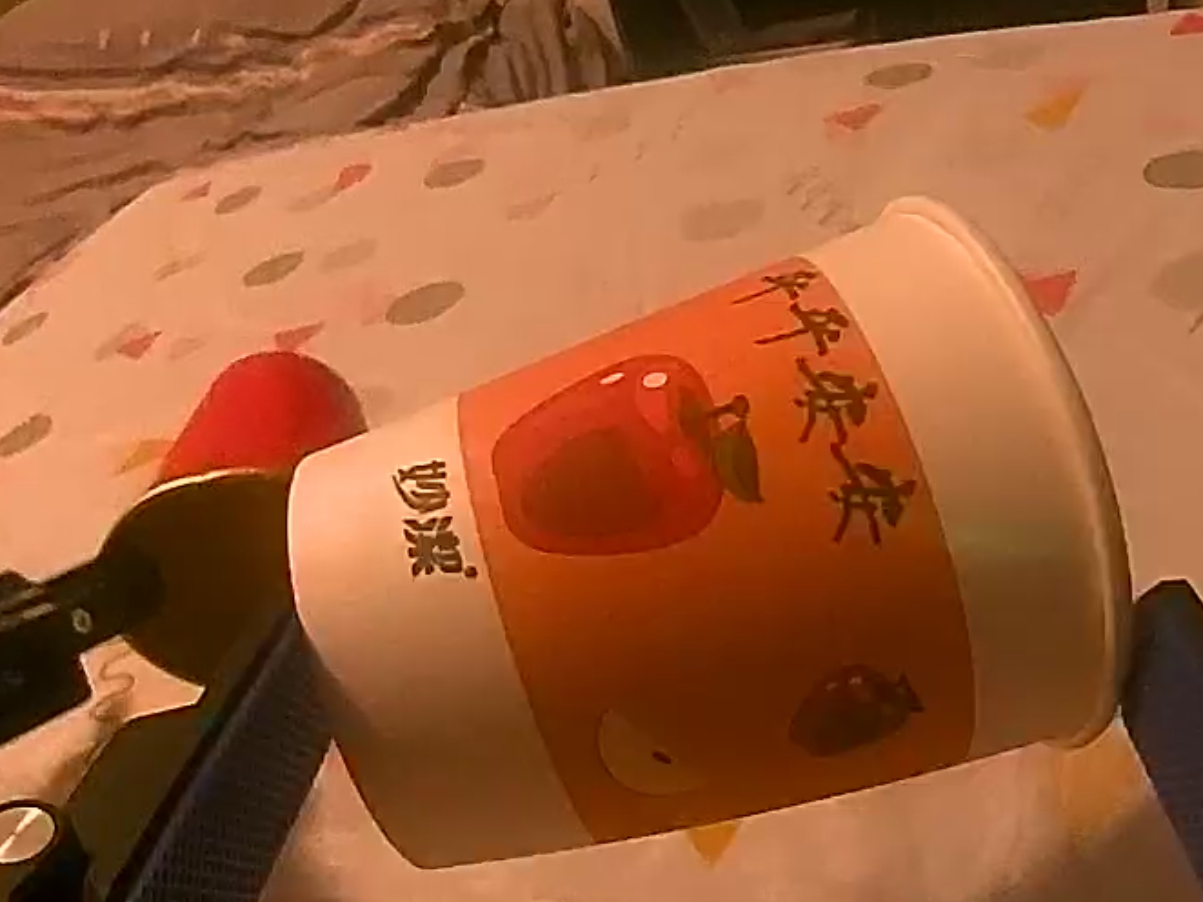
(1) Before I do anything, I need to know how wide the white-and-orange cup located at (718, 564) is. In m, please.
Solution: 0.051 meters
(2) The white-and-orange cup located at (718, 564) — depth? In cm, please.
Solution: 9.7 centimeters
